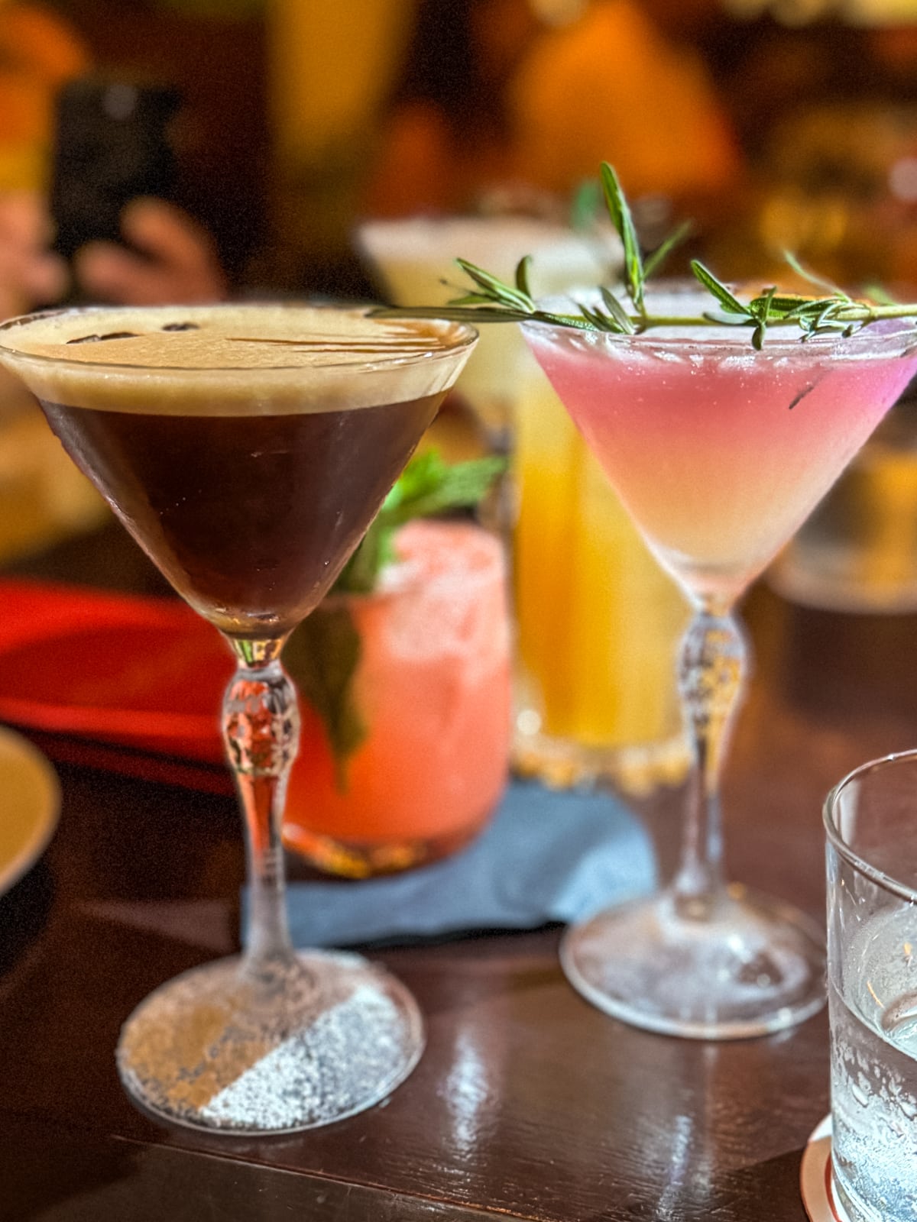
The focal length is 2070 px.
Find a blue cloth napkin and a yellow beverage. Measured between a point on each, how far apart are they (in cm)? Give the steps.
Blue cloth napkin: pixel (494, 877), depth ≈ 57.9 cm
Yellow beverage: pixel (587, 616), depth ≈ 69.0 cm
Gap in the image plane ≈ 8.0 cm
Depth gap = 69.0 − 57.9 = 11.1 cm
Straight-line distance = √(gap in the image plane² + depth gap²) = √(8.0² + 11.1²) = 13.7 cm
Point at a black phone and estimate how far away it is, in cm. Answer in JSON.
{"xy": [109, 156], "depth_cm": 118.0}
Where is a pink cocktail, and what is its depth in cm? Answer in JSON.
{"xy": [413, 712], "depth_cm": 58.7}
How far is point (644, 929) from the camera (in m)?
0.57
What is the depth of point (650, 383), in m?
0.50
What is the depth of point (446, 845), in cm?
59.4
